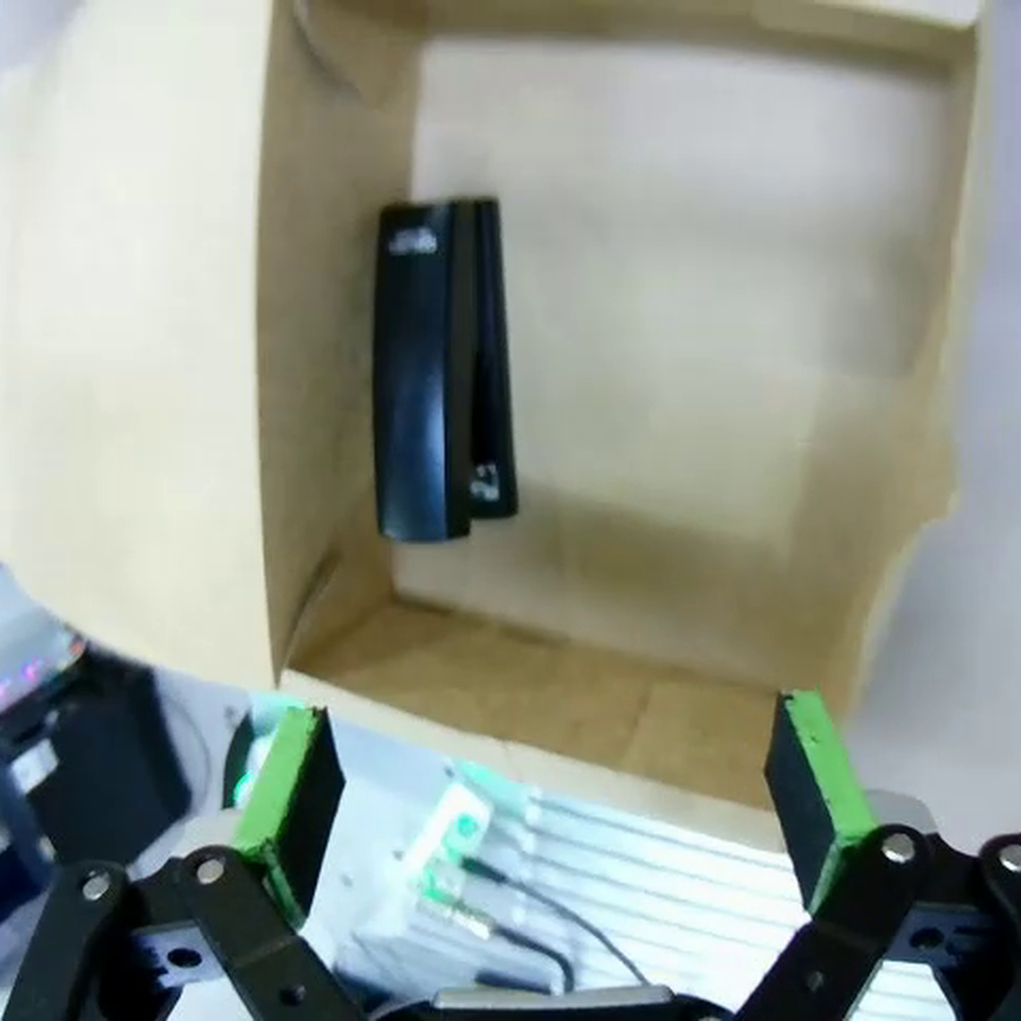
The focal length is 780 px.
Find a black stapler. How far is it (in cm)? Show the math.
Pixel: (443, 373)
Edge pixels: (427, 205), (449, 538)
Apparent size = √((449 − 427)² + (538 − 205)²) = 334 px
True size ≈ 10.8 cm
Distance = focal length × true size ÷ apparent size = 780 × 10.8 ÷ 334 = 25.2 cm
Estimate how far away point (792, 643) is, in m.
0.273
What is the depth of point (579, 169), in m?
0.241
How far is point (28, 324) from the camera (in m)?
0.252
